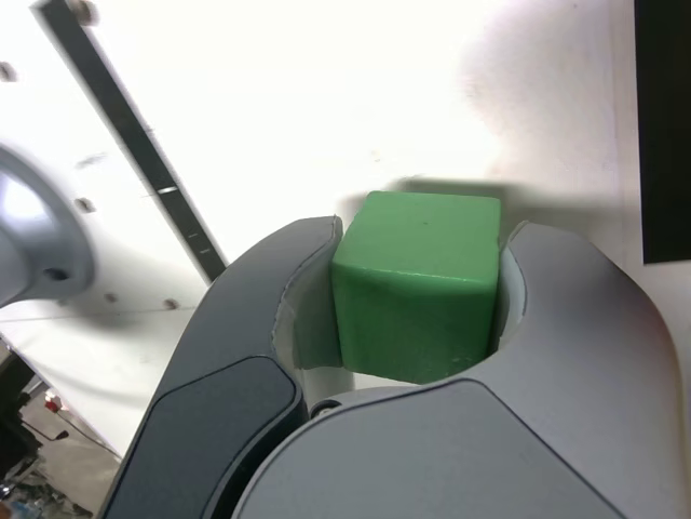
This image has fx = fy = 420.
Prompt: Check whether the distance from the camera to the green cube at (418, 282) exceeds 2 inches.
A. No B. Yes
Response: B.

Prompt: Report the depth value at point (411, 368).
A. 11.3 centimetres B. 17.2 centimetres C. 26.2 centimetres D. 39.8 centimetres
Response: A.

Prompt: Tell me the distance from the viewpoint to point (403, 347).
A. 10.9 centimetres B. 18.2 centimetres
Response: A.

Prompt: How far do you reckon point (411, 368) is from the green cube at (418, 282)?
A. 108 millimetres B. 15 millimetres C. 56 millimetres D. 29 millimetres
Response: D.

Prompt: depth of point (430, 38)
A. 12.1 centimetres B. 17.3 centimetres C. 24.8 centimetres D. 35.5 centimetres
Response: A.

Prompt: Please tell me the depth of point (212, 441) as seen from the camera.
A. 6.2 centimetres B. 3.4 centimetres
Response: A.

